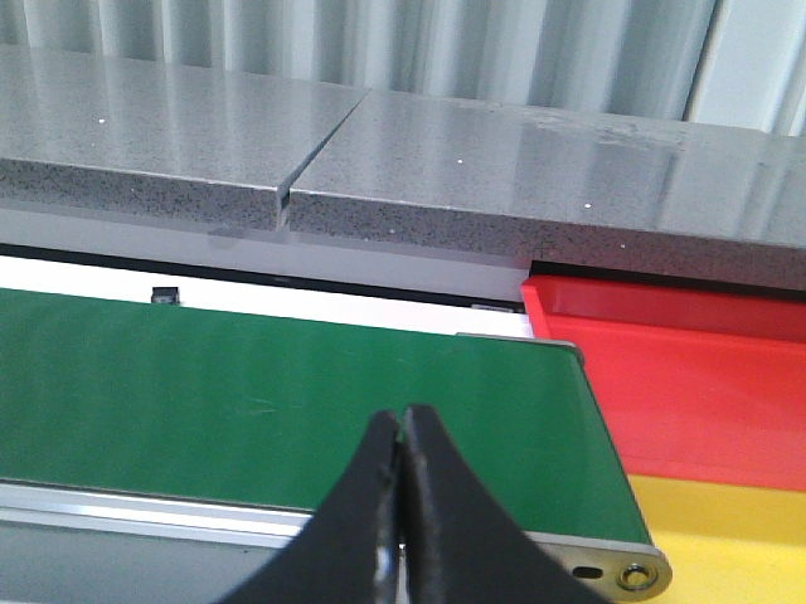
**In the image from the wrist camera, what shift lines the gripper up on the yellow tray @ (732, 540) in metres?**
right: 0.176 metres, down: 0.177 metres

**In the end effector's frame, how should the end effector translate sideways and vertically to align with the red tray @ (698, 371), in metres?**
right: 0.231 metres, down: 0.165 metres

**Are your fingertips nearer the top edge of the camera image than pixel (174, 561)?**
yes

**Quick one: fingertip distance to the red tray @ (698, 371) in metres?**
0.446 metres

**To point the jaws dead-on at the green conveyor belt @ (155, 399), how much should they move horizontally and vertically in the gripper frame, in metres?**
left: 0.121 metres, down: 0.084 metres

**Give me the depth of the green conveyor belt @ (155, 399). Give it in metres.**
0.299 metres

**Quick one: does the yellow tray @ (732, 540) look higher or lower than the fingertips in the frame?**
lower

